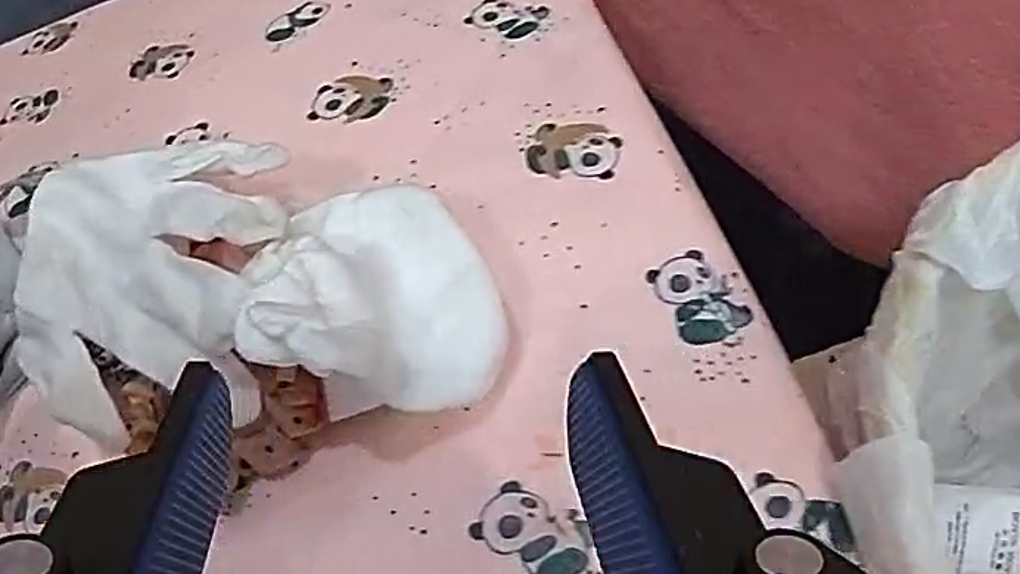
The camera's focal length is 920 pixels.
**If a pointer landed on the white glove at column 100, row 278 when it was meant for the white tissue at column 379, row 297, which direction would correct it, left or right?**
right

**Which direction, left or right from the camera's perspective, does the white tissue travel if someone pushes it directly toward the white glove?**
left

